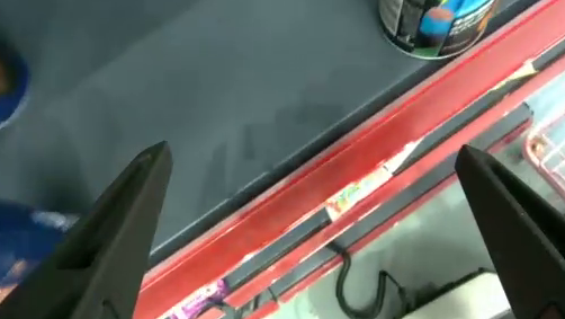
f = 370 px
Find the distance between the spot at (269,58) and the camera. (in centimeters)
25

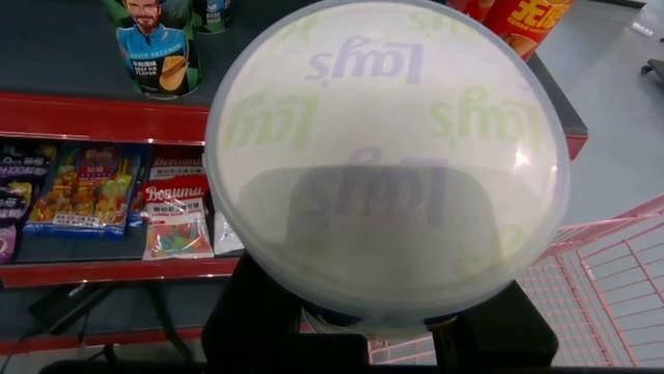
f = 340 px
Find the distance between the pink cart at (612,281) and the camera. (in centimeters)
137

